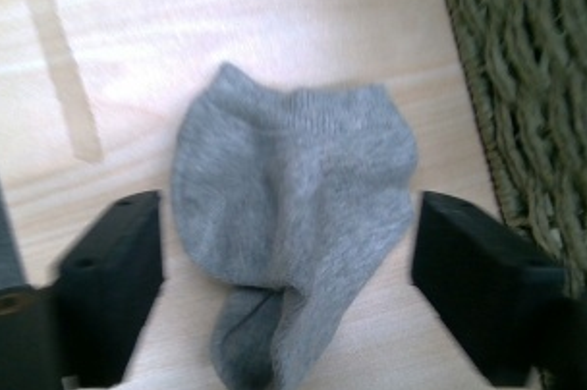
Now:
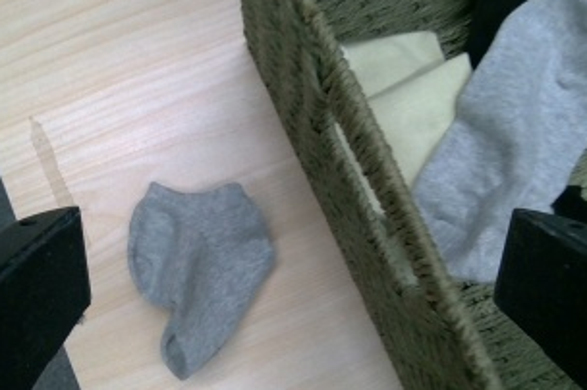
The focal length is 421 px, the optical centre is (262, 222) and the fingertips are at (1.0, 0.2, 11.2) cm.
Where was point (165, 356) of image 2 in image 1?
[218, 361]
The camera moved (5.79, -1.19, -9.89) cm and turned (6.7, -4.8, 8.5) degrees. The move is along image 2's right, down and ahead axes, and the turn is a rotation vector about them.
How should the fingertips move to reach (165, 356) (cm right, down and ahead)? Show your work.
In image 1: (218, 361)
Lens distortion: small
Without the rotation = (218, 361) rotated by (-6.7, 4.8, -8.5) degrees = (278, 420)
Disparity in x = 278 − 165 = 113 px
Pixels from centre = 278 − 262 = 16 px
Depth = (focal length × move right − pixels from centre × move ahead) ÷ disparity = (421 × 5.79 − 16 × (-9.89)) ÷ 113 = (2437.59 − (-158.24)) ÷ 113 = 2595.83 ÷ 113 = 23.0 cm
Right of the camera = (x − centre x) × depth ÷ focal length = (165 − 262) × 23.0 ÷ 421 = -5.3 cm
Down from the camera = (y − centre y) × depth ÷ focal length = (356 − 222) × 23.0 ÷ 421 = 7.3 cm
Offset = (right, down, depth) − fingertips = (-5.3, 7.3, 23.0) − (1.0, 0.2, 11.2) = (-6.3, 7.1, 11.8) cm
Is that point where the fingertips would close? no
